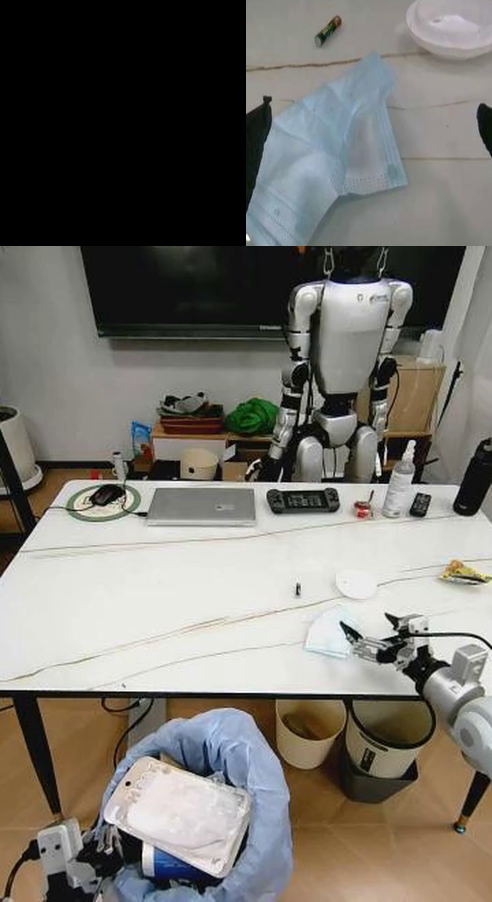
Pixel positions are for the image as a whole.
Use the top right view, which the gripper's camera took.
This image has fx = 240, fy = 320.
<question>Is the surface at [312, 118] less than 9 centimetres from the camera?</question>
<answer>Nope</answer>
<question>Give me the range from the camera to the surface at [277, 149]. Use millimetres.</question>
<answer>168 millimetres</answer>
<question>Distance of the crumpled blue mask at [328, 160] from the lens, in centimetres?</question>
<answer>15.7 centimetres</answer>
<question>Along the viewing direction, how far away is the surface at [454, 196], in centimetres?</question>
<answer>13.5 centimetres</answer>
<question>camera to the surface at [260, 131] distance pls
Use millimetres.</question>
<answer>101 millimetres</answer>
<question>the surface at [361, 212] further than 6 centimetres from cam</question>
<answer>Yep</answer>
